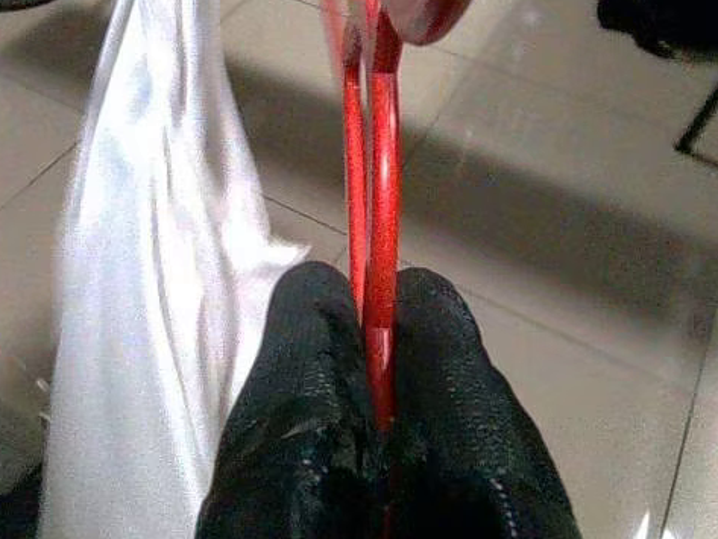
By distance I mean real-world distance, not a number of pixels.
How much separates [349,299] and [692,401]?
97.9cm

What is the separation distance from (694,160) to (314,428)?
4.121ft

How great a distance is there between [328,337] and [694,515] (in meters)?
0.940

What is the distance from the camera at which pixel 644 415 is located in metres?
0.903

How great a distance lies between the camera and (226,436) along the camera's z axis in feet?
0.209

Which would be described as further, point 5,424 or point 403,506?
point 5,424

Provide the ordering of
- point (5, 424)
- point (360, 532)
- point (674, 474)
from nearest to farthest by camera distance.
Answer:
point (360, 532)
point (5, 424)
point (674, 474)

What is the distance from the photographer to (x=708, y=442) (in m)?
0.887

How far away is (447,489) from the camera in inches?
2.35

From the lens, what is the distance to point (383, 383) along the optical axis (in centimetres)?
7.6

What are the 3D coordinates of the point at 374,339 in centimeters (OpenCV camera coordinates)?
(0.2, 0.9, 7.9)

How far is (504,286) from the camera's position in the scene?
99.3cm

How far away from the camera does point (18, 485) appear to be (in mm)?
443

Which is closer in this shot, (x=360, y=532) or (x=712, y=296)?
(x=360, y=532)

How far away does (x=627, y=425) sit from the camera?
0.894 metres

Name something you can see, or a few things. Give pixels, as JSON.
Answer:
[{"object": "red hanger", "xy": [366, 125]}]

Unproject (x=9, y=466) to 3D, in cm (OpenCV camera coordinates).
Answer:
(-24.6, 13.9, 41.5)

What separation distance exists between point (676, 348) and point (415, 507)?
39.71 inches
